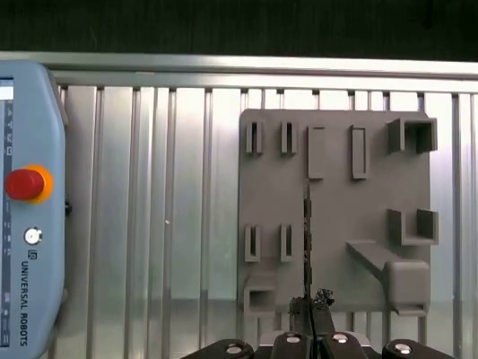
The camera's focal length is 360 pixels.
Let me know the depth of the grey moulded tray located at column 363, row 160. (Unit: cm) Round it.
38cm from the camera.
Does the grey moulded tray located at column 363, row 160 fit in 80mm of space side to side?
No
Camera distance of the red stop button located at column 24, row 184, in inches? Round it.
The depth is 13in.
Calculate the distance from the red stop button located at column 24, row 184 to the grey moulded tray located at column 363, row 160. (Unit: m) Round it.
Close to 0.33m.
